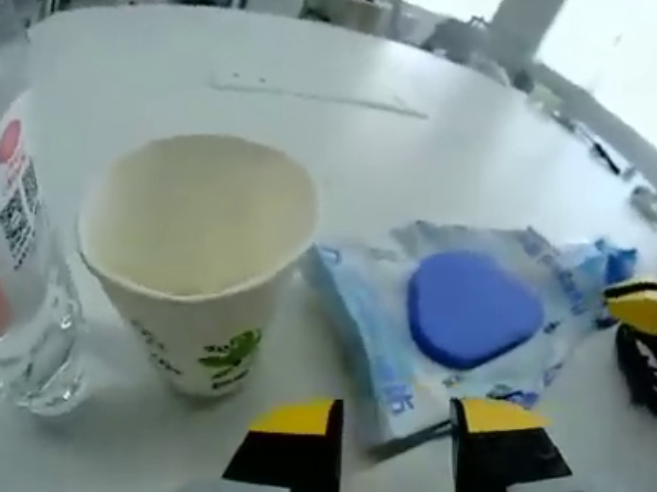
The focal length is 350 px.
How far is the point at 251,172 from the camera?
0.12 m

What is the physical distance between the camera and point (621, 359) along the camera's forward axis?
0.668 feet

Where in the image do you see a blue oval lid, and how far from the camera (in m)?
(472,312), 0.185 m

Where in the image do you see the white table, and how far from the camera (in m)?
[317,43], 0.607 m

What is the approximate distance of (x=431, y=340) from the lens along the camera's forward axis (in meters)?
0.16

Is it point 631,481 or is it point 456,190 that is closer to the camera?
point 631,481

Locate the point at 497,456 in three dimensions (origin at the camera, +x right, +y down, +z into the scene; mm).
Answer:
(41, 54, 69)

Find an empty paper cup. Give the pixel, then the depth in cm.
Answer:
(200, 246), 13.4 cm

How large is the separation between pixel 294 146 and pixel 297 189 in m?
0.19

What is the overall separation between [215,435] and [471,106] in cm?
67.7

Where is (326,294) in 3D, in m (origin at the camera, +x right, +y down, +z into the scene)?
(-0.001, 0.024, 0.172)

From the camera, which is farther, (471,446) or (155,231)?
(155,231)

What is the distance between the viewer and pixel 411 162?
0.33m

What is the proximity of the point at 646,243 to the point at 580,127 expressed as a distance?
0.88 m

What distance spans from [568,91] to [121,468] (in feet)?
9.33

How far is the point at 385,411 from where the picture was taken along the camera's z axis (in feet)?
0.43

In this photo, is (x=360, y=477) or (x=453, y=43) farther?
(x=453, y=43)

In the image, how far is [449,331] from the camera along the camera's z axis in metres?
0.17

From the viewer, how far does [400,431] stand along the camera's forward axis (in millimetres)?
126

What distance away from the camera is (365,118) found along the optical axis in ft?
1.25
